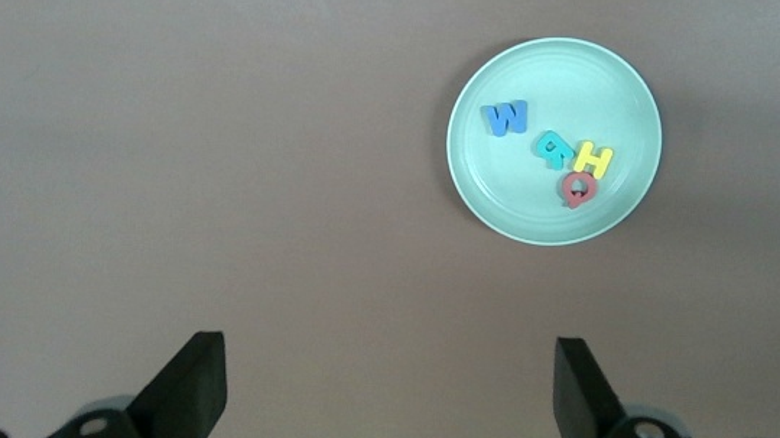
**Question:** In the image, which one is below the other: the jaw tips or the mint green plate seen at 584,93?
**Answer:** The jaw tips.

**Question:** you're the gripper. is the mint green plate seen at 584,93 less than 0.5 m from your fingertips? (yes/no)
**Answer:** Yes.

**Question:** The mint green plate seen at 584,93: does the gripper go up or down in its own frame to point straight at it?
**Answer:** Up.

